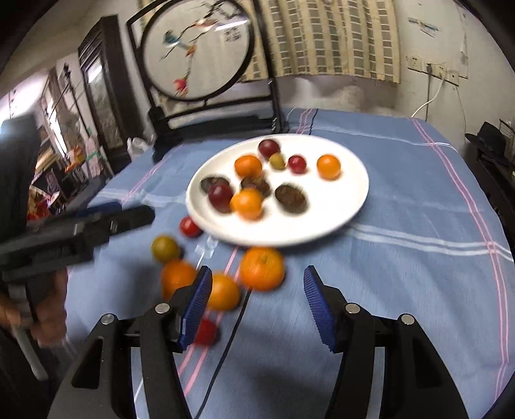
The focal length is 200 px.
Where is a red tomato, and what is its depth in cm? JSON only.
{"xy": [188, 227], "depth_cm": 24.2}
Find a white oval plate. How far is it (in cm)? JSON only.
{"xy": [333, 201], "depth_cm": 24.8}
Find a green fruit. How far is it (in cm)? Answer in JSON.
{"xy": [276, 160], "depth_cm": 30.8}
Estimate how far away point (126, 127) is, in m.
1.181
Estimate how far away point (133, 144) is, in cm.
105.2
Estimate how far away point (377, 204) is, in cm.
23.7
